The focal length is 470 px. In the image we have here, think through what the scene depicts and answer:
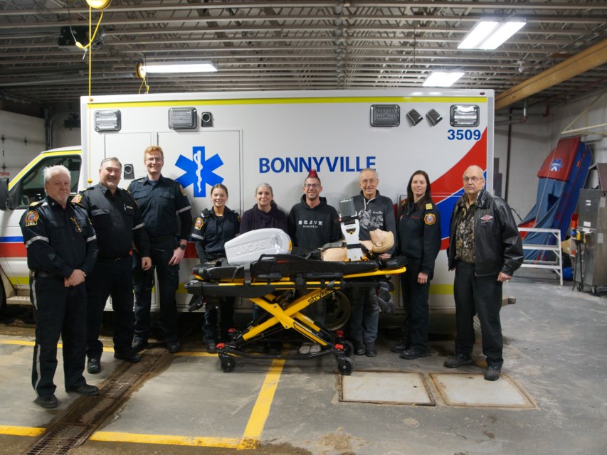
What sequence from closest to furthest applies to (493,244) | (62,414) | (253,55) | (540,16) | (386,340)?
(62,414) → (493,244) → (386,340) → (540,16) → (253,55)

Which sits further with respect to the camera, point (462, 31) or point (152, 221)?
point (462, 31)

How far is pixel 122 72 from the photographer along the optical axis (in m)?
9.67

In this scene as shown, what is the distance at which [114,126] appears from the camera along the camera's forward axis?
15.7 feet

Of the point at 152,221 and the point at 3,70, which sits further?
the point at 3,70

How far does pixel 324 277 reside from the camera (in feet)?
12.8

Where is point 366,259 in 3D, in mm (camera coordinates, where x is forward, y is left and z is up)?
(4043, -533, -276)

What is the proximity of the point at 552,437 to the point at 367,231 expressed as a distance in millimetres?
2133

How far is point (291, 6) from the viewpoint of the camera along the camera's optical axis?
6.35 meters

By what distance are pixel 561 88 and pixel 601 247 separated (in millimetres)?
5145

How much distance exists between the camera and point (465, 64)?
375 inches

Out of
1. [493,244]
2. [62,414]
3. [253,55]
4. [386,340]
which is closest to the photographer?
[62,414]

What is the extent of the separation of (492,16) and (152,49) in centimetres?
567

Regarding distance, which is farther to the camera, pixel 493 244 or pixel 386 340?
pixel 386 340

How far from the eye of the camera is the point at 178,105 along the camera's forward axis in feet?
15.6

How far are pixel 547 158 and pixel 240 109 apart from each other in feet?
30.8

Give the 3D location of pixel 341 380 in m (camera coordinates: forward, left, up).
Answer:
(4.08, -0.33, -1.32)

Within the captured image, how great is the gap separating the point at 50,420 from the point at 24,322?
9.82 ft

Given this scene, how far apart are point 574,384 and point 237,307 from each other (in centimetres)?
318

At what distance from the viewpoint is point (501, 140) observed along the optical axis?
44.6ft

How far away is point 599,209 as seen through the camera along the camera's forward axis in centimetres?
774

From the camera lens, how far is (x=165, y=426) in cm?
329

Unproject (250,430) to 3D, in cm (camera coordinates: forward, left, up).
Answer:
(326, 37, -141)
